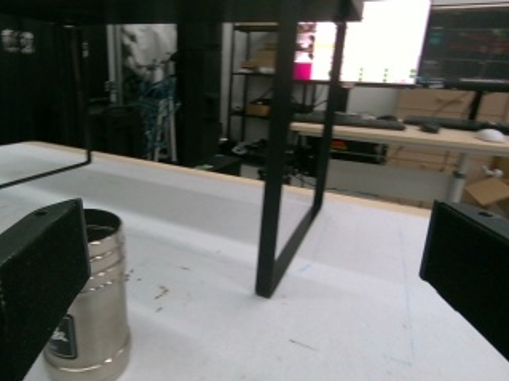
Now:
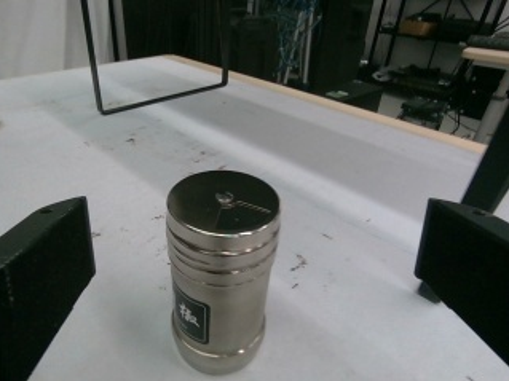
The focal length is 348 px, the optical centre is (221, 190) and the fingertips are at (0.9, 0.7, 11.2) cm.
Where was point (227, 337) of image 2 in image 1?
[94, 346]
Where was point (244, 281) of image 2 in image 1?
[100, 285]
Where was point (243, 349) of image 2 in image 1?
[110, 359]
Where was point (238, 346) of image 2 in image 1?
[105, 356]
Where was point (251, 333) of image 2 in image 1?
[116, 342]
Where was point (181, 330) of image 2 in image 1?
[51, 356]
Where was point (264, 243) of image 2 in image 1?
[110, 251]
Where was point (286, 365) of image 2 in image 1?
[153, 369]
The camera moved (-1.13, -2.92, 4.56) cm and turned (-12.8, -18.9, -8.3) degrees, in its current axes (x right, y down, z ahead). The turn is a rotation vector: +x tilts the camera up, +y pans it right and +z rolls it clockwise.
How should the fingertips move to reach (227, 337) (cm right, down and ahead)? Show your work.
In image 1: (94, 346)
Lens distortion: small
With the camera's turn undone = (94, 346) rotated by (12.8, 18.9, 8.3) degrees = (205, 243)
Disparity in y = 243 - 337 = -94 px
Pixels from centre = 243 - 190 = 53 px
Depth = (focal length * move down - pixels from centre * move ahead) / disparity = (348 * (-2.92) - 53 * 4.56) / (-94) = (-1016.16 - 241.68) / (-94) = -1257.84 / (-94) = 13.4 cm
Right of the camera = (x - centre x) * depth / focal length = (227 - 221) * 13.4 / 348 = 0.2 cm
Down from the camera = (y - centre y) * depth / focal length = (337 - 190) * 13.4 / 348 = 5.7 cm
Offset = (right, down, depth) - fingertips = (0.2, 5.7, 13.4) - (0.9, 0.7, 11.2) = (-0.7, 5.0, 2.2) cm
If I closed now, would that point be between the fingertips? no
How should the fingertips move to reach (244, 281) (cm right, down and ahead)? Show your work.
In image 1: (100, 285)
Lens distortion: small
With the camera's turn undone = (100, 285) rotated by (12.8, 18.9, 8.3) degrees = (215, 193)
Disparity in y = 193 - 281 = -88 px
Pixels from centre = 193 - 190 = 3 px
Depth = (focal length * move down - pixels from centre * move ahead) / disparity = (348 * (-2.92) - 3 * 4.56) / (-88) = (-1016.16 - 13.68) / (-88) = -1029.84 / (-88) = 11.7 cm
Right of the camera = (x - centre x) * depth / focal length = (244 - 221) * 11.7 / 348 = 0.8 cm
Down from the camera = (y - centre y) * depth / focal length = (281 - 190) * 11.7 / 348 = 3.1 cm
Offset = (right, down, depth) - fingertips = (0.8, 3.1, 11.7) - (0.9, 0.7, 11.2) = (-0.1, 2.4, 0.5) cm
If I closed now, would that point be between the fingertips? no
